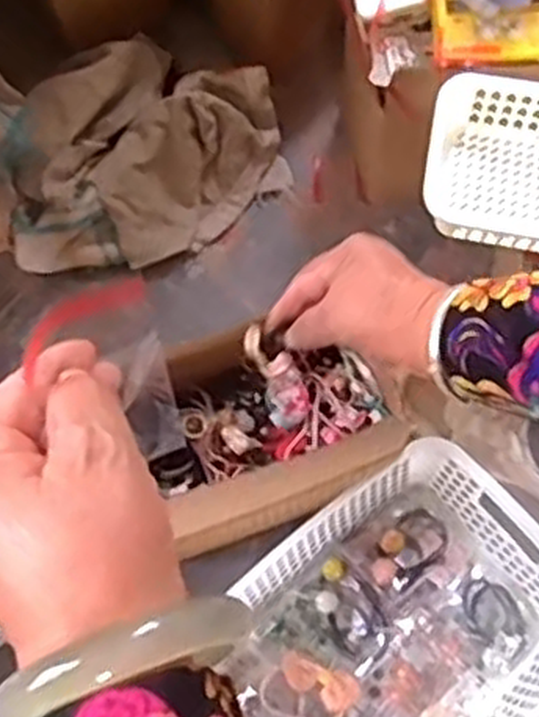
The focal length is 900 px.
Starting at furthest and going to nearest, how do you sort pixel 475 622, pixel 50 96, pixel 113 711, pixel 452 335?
pixel 50 96 > pixel 475 622 > pixel 452 335 > pixel 113 711

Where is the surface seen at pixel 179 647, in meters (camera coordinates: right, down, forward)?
(-0.024, 0.078, 0.251)

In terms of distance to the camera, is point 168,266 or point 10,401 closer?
point 10,401

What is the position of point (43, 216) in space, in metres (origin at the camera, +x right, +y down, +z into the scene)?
(-0.212, -0.133, 0.829)

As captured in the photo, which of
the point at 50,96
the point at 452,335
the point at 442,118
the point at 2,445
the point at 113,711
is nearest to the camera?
the point at 113,711

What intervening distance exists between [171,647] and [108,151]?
2.254 ft

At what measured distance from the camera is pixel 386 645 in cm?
72.2

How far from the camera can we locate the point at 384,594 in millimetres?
736

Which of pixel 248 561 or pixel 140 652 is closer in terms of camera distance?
pixel 140 652

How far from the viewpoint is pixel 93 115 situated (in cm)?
84.1

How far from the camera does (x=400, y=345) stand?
1.559ft

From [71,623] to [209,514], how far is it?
0.476 m

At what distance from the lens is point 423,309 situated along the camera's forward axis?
0.472 metres

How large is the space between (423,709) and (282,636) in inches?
4.64

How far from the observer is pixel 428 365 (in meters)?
0.465

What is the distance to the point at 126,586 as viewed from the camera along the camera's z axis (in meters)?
0.249

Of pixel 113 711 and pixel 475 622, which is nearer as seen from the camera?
pixel 113 711

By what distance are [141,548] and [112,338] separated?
0.611 m

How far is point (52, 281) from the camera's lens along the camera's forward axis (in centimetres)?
88.0

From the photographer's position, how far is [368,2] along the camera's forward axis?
70.7 cm

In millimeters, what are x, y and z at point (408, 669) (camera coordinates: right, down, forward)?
(109, 244, 732)

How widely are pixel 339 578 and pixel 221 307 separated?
0.281 metres

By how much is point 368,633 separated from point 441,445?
0.160 m
